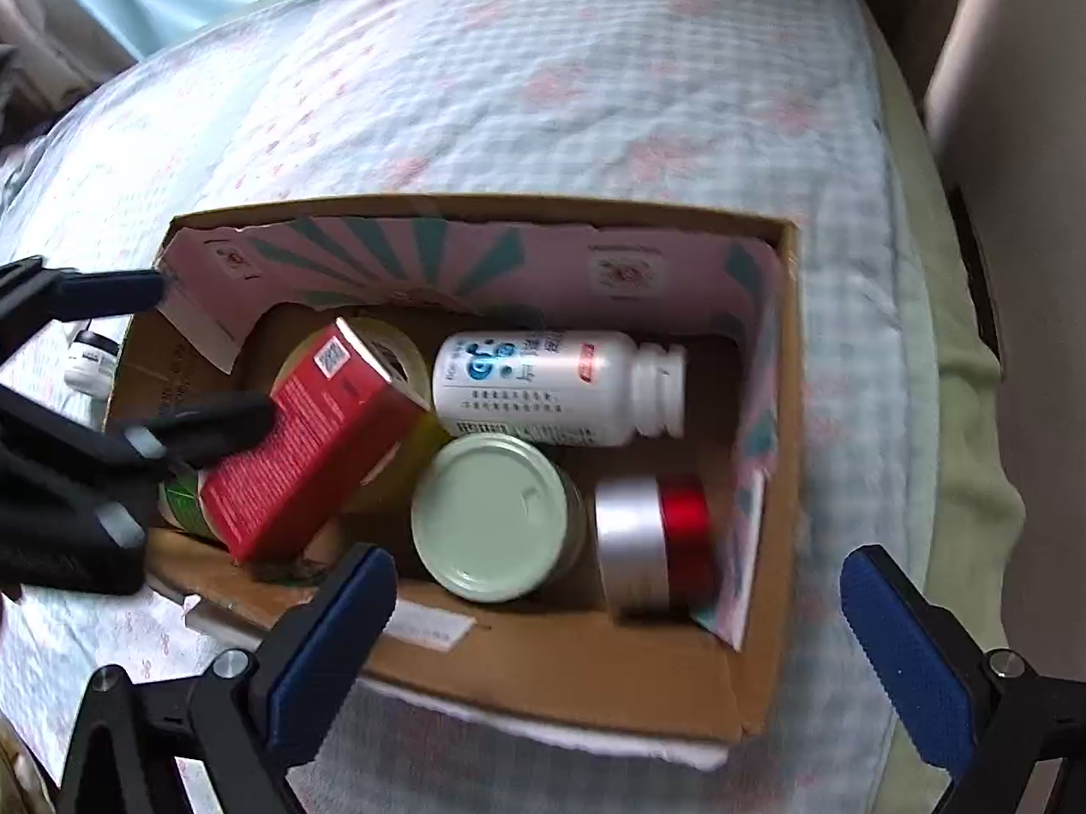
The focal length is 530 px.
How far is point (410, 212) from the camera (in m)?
0.186
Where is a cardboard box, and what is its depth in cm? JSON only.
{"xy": [550, 655], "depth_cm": 16.4}
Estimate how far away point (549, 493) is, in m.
0.202
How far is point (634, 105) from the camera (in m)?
0.311
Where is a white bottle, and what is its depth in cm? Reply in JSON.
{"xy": [560, 389], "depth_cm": 20.6}
